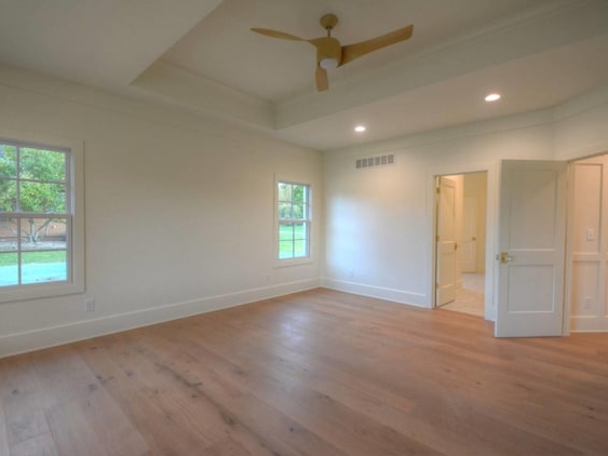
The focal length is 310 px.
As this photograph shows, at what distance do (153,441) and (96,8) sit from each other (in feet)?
9.07

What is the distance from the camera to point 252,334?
3.44 meters

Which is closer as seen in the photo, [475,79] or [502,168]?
[475,79]

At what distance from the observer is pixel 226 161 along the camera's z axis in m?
4.42

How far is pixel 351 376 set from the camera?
254 cm

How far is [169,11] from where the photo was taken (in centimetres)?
213

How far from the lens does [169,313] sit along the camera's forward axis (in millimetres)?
3862

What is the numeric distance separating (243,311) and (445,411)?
2828 mm

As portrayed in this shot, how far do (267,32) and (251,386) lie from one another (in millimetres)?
2691

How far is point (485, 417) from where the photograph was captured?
2.02 m

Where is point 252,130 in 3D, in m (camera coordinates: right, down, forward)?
(-0.76, -1.44, 4.57)

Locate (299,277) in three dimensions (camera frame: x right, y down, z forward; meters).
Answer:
(-0.08, 0.87, 5.54)

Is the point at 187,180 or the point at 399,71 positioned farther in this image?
the point at 187,180

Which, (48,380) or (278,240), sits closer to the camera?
(48,380)

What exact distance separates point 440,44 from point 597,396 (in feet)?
10.2

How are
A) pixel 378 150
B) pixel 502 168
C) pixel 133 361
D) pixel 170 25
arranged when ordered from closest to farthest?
pixel 170 25 < pixel 133 361 < pixel 502 168 < pixel 378 150

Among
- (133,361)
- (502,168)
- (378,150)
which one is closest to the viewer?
(133,361)

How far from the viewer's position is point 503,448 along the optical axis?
1.75m

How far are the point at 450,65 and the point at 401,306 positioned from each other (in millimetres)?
3182

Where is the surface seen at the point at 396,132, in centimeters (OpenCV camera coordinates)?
(135, -140, 456)

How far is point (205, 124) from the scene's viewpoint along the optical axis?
13.6 feet

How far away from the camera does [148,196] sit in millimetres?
3659

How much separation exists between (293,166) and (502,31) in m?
3.35
